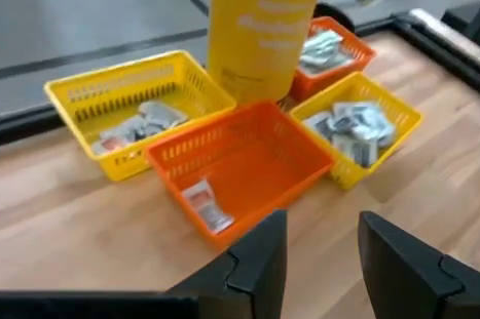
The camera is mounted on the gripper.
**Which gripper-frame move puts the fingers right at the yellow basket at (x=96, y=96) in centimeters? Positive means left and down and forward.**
(+22.2, -0.9, +26.7)

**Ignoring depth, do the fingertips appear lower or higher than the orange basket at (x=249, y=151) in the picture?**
lower

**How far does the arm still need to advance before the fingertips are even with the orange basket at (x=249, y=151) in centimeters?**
28.5

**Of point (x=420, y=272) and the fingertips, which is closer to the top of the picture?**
the fingertips

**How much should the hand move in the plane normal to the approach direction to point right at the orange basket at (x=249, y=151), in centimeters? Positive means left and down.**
(+6.1, +5.8)

